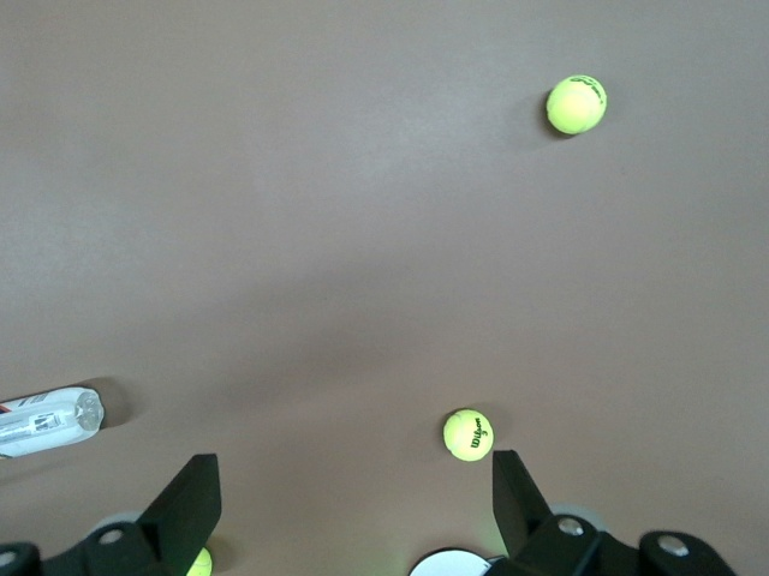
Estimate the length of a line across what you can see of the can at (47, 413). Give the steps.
True size ≈ 7.4 cm
Endpoints: (42, 392), (55, 447)
Apparent size = √((55 - 42)² + (447 - 392)²) = 57 px
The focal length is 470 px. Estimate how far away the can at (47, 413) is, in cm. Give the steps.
Depth = focal length × true size / apparent size = 470 × 7.4 / 57 = 61.0 cm
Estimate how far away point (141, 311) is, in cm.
63.8
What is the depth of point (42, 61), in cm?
56.7
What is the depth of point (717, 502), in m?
0.72
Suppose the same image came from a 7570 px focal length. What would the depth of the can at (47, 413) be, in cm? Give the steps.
Depth = focal length × true size / apparent size = 7570 × 7.4 / 57 = 982.8 cm
